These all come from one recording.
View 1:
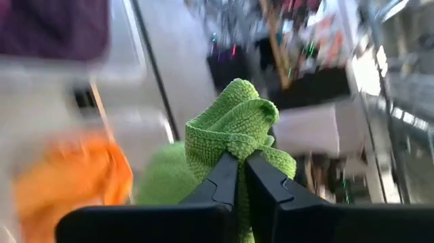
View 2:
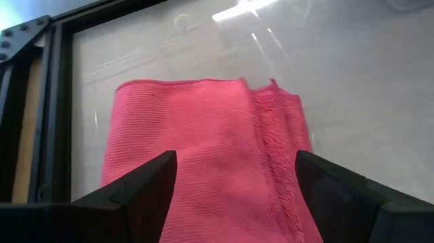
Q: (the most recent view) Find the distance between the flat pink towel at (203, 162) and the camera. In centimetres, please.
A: 16 cm.
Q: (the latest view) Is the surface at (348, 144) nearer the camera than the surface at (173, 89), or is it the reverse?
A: The surface at (348, 144).
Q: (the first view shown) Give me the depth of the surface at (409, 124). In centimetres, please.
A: 283 cm.
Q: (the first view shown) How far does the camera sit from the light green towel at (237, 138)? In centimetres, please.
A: 10 cm.
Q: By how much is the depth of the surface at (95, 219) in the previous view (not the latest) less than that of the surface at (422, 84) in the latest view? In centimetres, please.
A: 14 cm.
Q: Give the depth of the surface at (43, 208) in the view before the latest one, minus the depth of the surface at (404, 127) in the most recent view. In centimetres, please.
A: 9 cm.
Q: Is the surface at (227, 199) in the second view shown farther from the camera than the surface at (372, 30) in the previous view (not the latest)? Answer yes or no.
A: No.
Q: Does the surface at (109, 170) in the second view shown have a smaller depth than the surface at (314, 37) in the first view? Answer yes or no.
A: Yes.
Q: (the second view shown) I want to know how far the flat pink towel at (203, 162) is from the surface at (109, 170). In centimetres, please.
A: 7 cm.
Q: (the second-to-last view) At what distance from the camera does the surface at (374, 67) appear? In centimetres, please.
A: 278 cm.
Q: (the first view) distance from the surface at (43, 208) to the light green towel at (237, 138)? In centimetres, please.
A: 28 cm.
